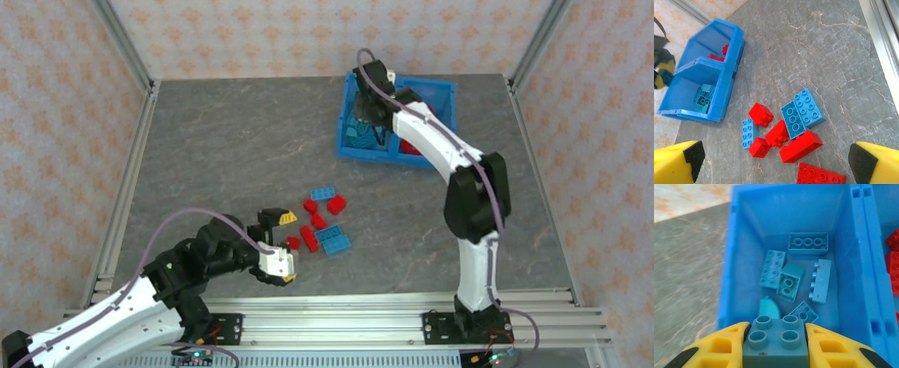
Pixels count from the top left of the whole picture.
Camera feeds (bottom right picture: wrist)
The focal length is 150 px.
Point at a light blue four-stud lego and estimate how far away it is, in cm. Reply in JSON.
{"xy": [775, 342], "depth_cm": 6.9}
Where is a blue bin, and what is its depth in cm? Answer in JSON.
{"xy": [853, 257], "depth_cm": 15.8}
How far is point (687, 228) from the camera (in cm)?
33.9
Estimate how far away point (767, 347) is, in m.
0.066
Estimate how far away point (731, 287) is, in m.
0.166
